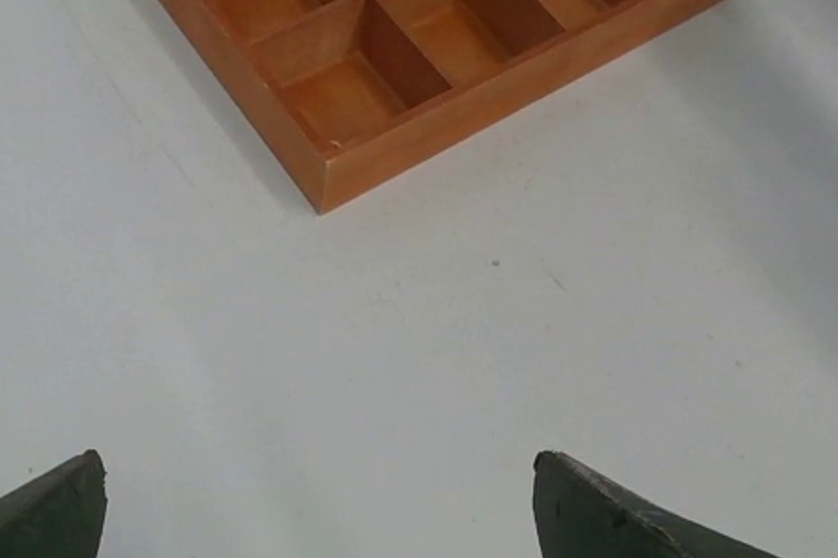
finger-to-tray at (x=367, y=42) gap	14.3 inches
